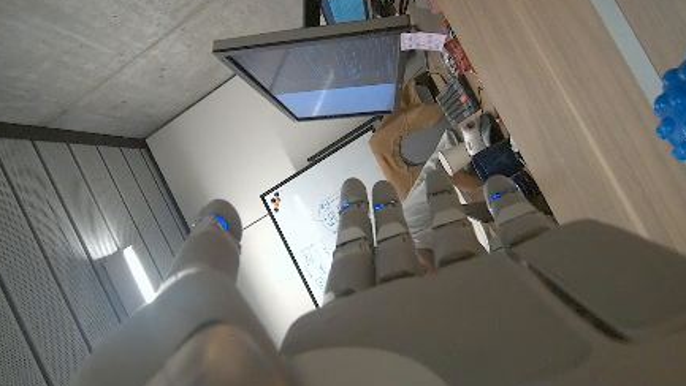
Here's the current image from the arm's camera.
pixel (618, 22) camera depth	0.26 m
pixel (127, 171) camera depth	2.09 m
pixel (35, 59) camera depth	1.27 m
